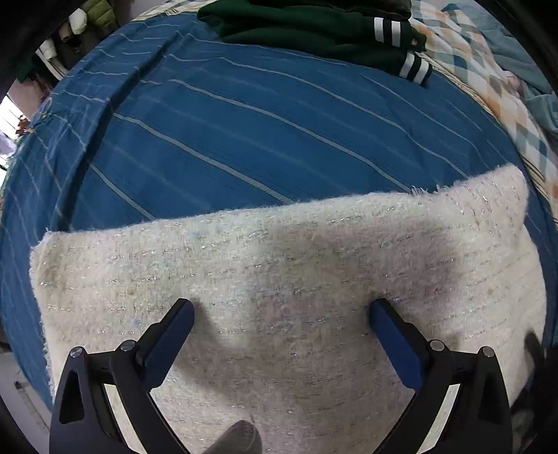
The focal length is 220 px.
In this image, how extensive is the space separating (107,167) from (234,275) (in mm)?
154

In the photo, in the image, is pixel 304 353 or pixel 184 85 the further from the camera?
pixel 184 85

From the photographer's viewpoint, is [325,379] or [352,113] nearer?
[325,379]

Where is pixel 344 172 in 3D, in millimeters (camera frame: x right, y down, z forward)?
(43, -42, 136)

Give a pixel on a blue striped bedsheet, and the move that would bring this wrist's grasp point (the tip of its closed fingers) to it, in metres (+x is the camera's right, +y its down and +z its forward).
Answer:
(243,121), offset (-0.027, -0.122, 0.016)

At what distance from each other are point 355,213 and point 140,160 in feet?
0.55

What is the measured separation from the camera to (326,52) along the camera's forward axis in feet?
0.55

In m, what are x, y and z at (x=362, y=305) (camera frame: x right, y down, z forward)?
(0.049, 0.041, 0.116)

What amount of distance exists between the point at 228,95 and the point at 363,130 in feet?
0.38

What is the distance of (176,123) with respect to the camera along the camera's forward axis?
0.482 feet

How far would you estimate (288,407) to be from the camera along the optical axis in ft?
0.34

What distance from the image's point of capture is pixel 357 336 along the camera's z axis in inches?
4.41

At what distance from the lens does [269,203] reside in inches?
5.11

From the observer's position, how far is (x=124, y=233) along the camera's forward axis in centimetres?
12.6

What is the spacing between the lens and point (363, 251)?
0.401ft

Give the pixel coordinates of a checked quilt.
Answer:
(488, 76)

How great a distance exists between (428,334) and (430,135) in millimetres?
168

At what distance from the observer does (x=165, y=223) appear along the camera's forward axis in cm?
12.7
